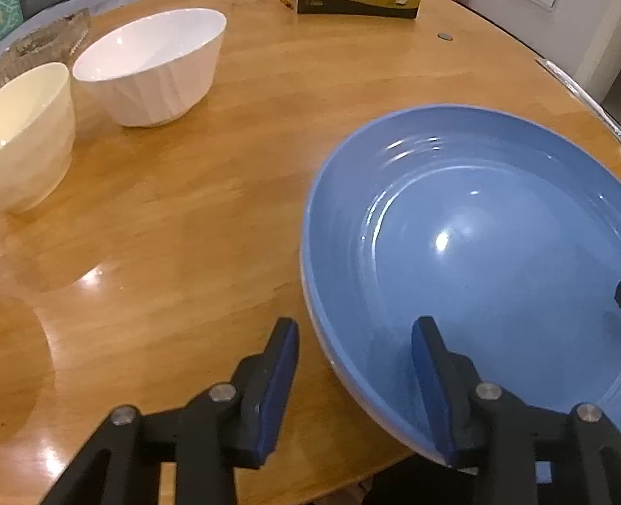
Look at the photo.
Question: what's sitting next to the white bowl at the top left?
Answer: A cream-colored bowl is right next to it, with a clear glass-looking dish behind.

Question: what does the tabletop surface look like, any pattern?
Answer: It's glossy with a light brown wood grain.

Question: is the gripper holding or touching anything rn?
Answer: Looks like the rim of the blue plate

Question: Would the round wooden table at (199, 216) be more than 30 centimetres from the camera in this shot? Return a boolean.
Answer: false

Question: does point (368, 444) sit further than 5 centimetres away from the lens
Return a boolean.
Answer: true

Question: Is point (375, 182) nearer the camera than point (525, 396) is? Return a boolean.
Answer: false

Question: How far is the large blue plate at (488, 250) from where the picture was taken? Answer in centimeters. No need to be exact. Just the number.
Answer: 16

